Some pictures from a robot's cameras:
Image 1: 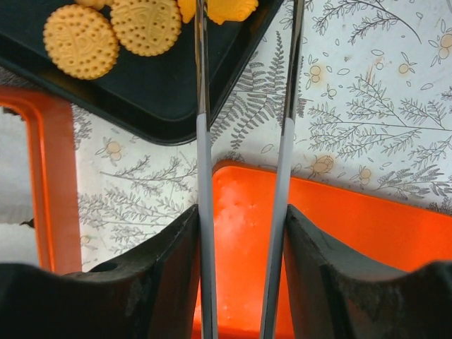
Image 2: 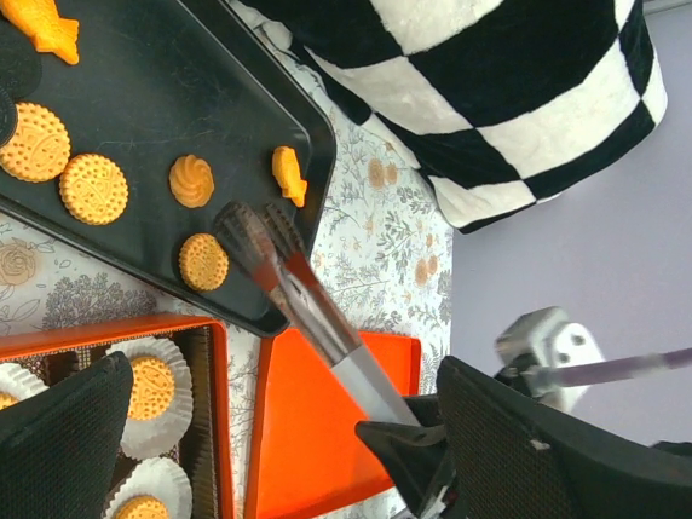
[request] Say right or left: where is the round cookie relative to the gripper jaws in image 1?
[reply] Left.
